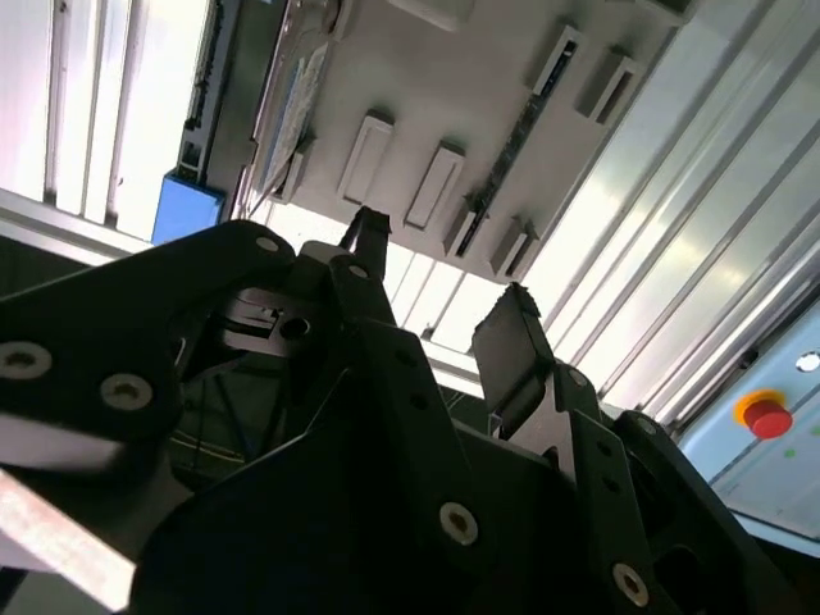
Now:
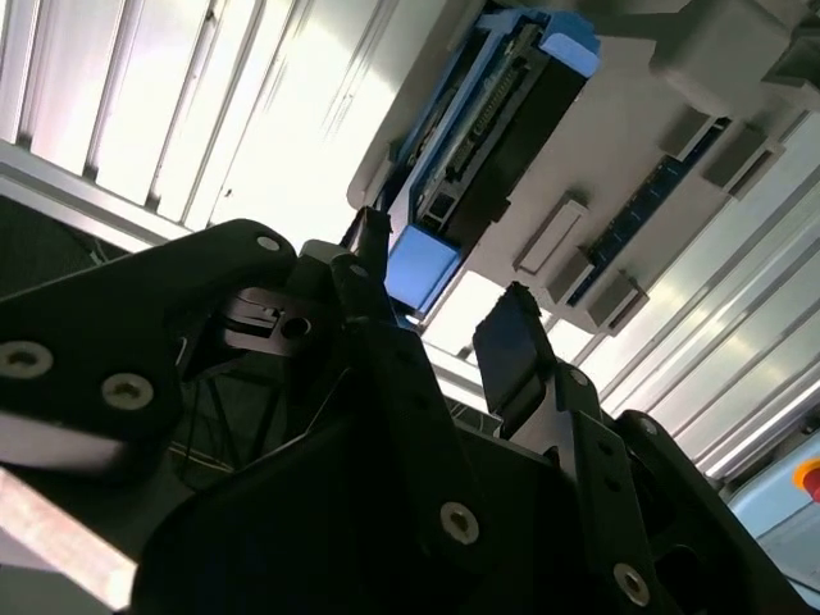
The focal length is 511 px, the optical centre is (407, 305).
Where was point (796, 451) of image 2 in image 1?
[734, 387]
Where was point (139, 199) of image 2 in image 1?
[39, 196]
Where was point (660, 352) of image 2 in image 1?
[579, 298]
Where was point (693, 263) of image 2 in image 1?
[594, 198]
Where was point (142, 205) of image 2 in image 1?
[44, 201]
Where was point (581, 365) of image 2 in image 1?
hidden
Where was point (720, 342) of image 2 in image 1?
[640, 281]
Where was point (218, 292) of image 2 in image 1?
on the gripper
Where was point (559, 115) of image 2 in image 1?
[271, 50]
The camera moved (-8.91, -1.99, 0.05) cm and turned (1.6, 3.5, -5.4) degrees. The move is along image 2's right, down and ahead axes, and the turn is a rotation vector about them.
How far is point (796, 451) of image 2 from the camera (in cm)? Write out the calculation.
In image 1: (734, 387)
Lens distortion: small
Without the rotation = (734, 387) rotated by (-1.6, -3.5, 5.4) degrees = (684, 427)
Shift in x = 684 - 796 = -112 px
Pixels from centre = 684 - 407 = 277 px
Depth = (focal length × move right - pixels from centre × move ahead) / shift = (511 × (-8.91) - 277 × 0.05) / (-112) = (-4553.01 - 13.85) / (-112) = -4566.86 / (-112) = 40.8 cm
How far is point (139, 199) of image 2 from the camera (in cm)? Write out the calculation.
In image 1: (39, 196)
Lens distortion: small
Without the rotation = (39, 196) rotated by (-1.6, -3.5, 5.4) degrees = (4, 169)
Shift in x = 4 - 139 = -135 px
Pixels from centre = 4 - 407 = -403 px
Depth = (focal length × move right - pixels from centre × move ahead) / shift = (511 × (-8.91) - (-403) × 0.05) / (-135) = (-4553.01 - (-20.15)) / (-135) = -4532.86 / (-135) = 33.6 cm
